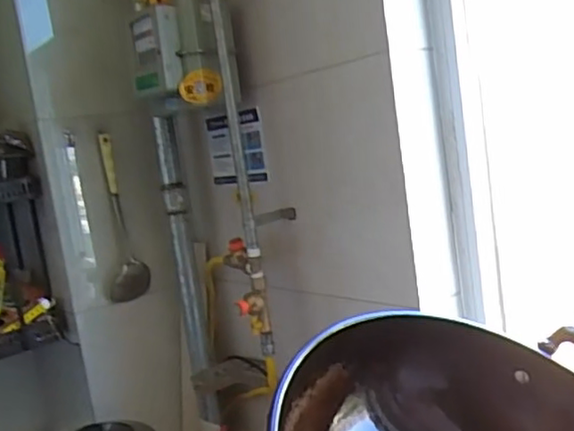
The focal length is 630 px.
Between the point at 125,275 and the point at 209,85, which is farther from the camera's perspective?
the point at 125,275

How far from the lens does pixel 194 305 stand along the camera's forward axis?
136.5 cm

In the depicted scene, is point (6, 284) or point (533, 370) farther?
point (6, 284)

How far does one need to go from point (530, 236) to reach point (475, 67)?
286mm

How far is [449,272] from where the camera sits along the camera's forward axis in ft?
3.379

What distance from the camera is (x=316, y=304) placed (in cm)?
116.3

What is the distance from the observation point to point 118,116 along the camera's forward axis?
1.365 m

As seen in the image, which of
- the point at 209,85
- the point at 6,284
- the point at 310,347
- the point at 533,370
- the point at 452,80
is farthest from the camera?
the point at 6,284

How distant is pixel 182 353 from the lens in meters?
1.419

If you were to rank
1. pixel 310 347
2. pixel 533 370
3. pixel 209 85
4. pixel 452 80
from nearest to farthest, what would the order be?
pixel 310 347 → pixel 533 370 → pixel 452 80 → pixel 209 85

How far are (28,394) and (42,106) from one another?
0.862 m

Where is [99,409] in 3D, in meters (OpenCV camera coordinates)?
(-0.396, 0.409, 1.324)

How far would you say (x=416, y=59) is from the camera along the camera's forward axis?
98.5 cm

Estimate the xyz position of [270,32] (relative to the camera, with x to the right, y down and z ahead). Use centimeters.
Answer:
(-3.1, -34.0, 116.8)

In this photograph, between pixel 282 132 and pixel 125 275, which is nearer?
pixel 282 132

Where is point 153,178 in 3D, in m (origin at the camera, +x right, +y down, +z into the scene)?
(-0.297, -0.082, 1.400)

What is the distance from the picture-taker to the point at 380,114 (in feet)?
3.194

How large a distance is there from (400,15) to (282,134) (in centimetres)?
32.4

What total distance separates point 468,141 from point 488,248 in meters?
0.180

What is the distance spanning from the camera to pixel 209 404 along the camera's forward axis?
1383 millimetres

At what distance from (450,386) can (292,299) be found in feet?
2.063

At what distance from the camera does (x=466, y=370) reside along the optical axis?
551 millimetres

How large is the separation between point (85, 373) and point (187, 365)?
0.767 ft
